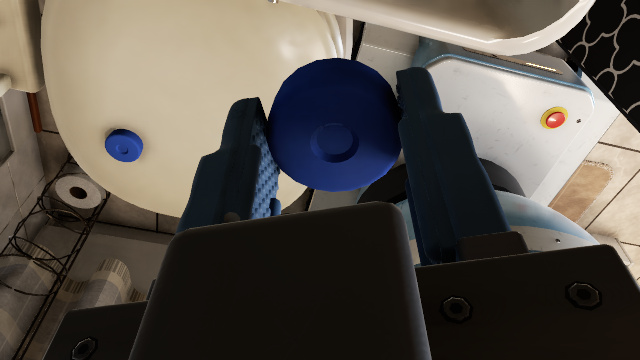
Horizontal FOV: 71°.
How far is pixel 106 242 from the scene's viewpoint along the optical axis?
1.25 meters

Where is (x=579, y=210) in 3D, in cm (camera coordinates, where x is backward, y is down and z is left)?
(-125.1, 8.5, -72.0)

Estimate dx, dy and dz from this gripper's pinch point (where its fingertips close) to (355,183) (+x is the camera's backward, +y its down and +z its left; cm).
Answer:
(0.0, 2.3, -0.8)

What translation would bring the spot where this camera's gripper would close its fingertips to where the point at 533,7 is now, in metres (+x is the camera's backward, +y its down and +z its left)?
(-0.077, -0.068, -0.106)

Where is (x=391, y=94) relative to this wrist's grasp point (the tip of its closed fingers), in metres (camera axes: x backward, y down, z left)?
(0.014, -0.006, -0.018)

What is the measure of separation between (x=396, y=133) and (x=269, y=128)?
0.04 metres

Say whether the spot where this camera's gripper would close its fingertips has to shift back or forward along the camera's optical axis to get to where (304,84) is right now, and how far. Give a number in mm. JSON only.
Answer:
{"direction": "back", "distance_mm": 22}

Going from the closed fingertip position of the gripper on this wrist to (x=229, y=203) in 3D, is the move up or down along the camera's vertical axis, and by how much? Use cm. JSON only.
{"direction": "down", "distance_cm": 2.7}

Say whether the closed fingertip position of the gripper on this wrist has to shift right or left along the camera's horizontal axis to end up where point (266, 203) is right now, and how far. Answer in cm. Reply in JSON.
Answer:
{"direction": "left", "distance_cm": 2.1}

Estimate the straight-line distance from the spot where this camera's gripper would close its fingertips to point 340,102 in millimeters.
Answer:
20

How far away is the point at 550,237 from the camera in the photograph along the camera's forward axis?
24.04 inches

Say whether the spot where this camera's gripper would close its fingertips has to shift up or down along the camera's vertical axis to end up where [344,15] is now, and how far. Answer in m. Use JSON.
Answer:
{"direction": "up", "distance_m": 0.059}

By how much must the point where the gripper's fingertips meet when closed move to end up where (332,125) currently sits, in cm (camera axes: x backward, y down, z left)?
(1.2, 0.4, 0.1)

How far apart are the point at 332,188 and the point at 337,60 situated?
44 mm

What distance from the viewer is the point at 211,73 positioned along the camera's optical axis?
52.7cm

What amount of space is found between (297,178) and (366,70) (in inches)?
1.70

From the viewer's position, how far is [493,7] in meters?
0.25

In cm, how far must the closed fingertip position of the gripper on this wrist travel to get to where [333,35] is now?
39.4

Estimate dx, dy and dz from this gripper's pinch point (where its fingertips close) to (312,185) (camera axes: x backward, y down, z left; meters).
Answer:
(-0.002, 0.023, 0.007)

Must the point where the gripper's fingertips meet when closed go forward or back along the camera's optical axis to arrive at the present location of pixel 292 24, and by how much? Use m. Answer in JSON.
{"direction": "forward", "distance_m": 0.334}
